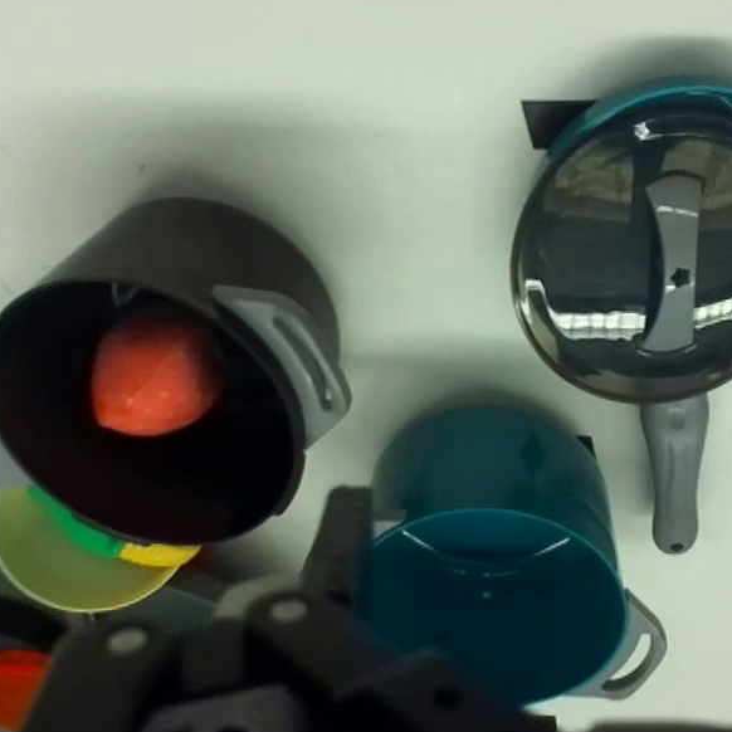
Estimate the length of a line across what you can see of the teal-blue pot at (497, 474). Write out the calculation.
Real size ≈ 13.2 cm
Edge pixels: (431, 414), (542, 698)
Size in pixels = √((542 − 431)² + (698 − 414)²) = 305 px
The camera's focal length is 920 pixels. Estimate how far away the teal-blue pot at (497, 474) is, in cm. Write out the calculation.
Distance = focal length × real size ÷ size in pixels = 920 × 13.2 ÷ 305 = 39.8 cm
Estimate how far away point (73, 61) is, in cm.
33.1
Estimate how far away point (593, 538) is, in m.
0.357
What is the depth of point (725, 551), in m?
0.454
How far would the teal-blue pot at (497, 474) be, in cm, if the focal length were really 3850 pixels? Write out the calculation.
Distance = focal length × real size ÷ size in pixels = 3850 × 13.2 ÷ 305 = 166.6 cm
